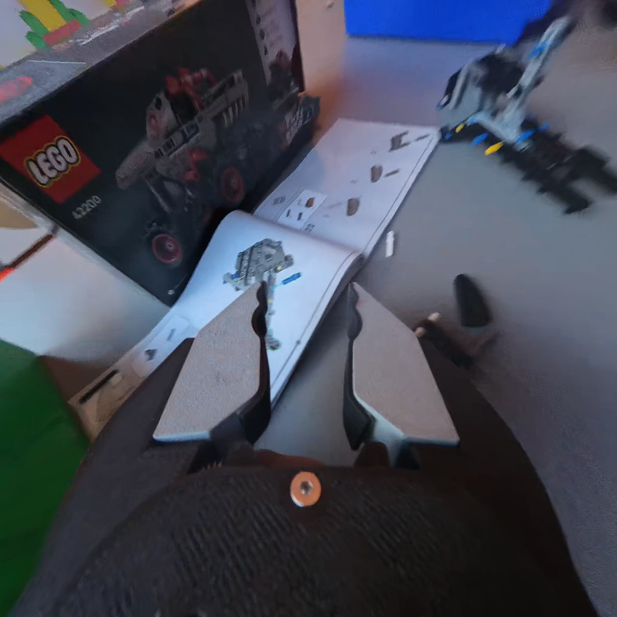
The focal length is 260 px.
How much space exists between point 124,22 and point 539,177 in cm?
31.2

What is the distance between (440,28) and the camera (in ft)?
1.204

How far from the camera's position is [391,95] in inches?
13.12

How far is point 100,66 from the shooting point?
13.4cm

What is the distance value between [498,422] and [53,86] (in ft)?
0.753

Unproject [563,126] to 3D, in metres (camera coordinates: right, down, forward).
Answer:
(0.250, -0.178, 0.254)

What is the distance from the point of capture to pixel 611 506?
0.408 ft

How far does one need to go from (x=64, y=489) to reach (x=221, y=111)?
26.2 centimetres

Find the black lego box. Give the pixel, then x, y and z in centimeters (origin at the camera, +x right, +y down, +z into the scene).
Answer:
(150, 133), at (-10.0, -11.1, 16.4)

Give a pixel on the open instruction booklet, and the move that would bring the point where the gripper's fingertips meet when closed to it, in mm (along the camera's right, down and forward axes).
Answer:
[300, 233], offset (-6, -46, 60)

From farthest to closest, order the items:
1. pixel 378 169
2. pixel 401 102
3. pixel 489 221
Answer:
pixel 401 102 → pixel 378 169 → pixel 489 221

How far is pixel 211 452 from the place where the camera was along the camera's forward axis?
0.064m

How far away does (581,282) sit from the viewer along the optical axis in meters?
0.178

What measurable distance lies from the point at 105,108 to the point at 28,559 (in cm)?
21.0

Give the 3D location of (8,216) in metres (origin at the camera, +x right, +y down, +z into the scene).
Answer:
(-0.237, -0.072, 0.205)

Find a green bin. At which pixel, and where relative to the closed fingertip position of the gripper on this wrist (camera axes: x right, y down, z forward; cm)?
(33, 434), offset (-15.7, 8.7, -0.4)

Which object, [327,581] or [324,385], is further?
[324,385]

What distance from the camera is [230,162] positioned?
0.738ft

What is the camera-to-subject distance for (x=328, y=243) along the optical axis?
0.205 meters

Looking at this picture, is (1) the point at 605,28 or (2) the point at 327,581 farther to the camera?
(1) the point at 605,28
